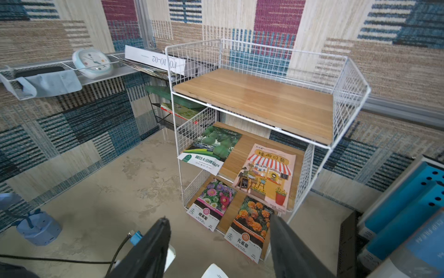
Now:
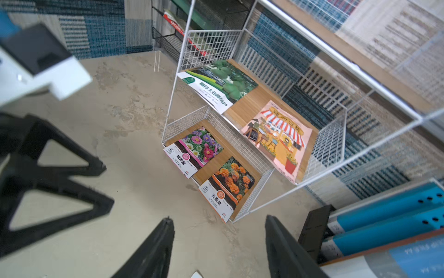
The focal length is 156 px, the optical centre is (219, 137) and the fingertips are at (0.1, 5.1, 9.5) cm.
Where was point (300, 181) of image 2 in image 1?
[292, 208]
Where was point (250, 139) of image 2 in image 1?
[242, 188]
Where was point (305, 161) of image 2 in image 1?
[294, 187]
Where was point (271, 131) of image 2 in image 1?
[259, 173]
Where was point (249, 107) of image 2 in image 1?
[238, 158]
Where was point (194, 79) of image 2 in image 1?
[191, 155]
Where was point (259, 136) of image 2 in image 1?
[249, 182]
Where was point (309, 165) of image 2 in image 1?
[299, 189]
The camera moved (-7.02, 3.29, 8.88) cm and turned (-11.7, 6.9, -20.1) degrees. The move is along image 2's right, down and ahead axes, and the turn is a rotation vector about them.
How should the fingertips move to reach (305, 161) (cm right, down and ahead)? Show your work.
Match in image 1: (294, 187)
Lens distortion: small
Without the rotation = (294, 187) rotated by (11.7, -6.9, 20.1) degrees = (255, 170)
Shift in x = 255 − 305 = -50 px
Pixels from centre = 255 − 219 = 36 px
Depth = (focal length × move right − pixels from centre × move ahead) / shift = (156 × (-7.02) − 36 × 8.88) / (-50) = (-1095.12 − 319.68) / (-50) = -1414.8 / (-50) = 28.3 cm
Right of the camera ≈ 15.5 cm
Down from the camera ≈ 4.0 cm
Offset = (right, down, depth) − fingertips = (15.5, 4.0, 28.3) − (0.1, 5.1, 9.5) = (15.4, -1.1, 18.8) cm
Between the fingers? no
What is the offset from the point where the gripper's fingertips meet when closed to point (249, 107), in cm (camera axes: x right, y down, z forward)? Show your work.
Match in image 1: (238, 158)
Lens distortion: small
Without the rotation = (238, 158) rotated by (11.7, -6.9, 20.1) degrees = (217, 128)
Shift in x = 217 − 249 = -32 px
Pixels from centre = 217 − 219 = -2 px
Depth = (focal length × move right − pixels from centre × move ahead) / shift = (156 × (-7.02) − (-2) × 8.88) / (-32) = (-1095.12 − (-17.76)) / (-32) = -1077.36 / (-32) = 33.7 cm
Right of the camera ≈ 6.6 cm
Down from the camera ≈ -6.0 cm
Offset = (right, down, depth) − fingertips = (6.6, -6.0, 33.7) − (0.1, 5.1, 9.5) = (6.5, -11.1, 24.2) cm
Between the fingers? no
